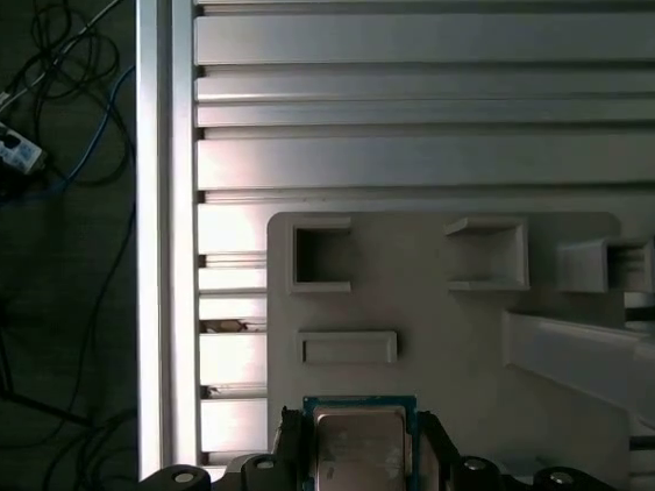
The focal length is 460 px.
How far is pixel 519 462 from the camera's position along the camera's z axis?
0.879 ft

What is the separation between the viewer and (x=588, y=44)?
295 millimetres

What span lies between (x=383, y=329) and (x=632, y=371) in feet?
0.457

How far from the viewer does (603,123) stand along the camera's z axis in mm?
293

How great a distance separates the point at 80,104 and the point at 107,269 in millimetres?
416

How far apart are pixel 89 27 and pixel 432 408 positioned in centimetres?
127.3

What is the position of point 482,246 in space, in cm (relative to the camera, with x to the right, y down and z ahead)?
(9.4, 0.0, 27.8)

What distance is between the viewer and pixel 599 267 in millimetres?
241

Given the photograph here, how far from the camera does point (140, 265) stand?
0.279m

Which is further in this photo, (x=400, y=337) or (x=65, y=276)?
(x=65, y=276)

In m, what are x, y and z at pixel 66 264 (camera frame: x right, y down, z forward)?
(-0.635, 0.047, 1.115)

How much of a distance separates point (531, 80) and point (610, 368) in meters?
0.197

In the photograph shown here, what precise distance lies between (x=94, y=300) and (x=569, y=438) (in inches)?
43.32

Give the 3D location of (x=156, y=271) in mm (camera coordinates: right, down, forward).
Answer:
(-104, 16, 279)

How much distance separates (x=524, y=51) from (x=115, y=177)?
41.66 inches

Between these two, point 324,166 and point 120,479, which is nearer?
point 324,166

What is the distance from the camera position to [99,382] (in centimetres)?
110.0

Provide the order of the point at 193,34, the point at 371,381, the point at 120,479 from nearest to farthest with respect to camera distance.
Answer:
the point at 371,381
the point at 193,34
the point at 120,479

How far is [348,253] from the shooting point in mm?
276

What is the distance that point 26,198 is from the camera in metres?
1.122

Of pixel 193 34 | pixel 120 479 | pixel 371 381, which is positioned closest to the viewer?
pixel 371 381

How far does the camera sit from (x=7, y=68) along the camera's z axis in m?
1.141

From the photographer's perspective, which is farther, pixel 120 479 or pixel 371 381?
pixel 120 479
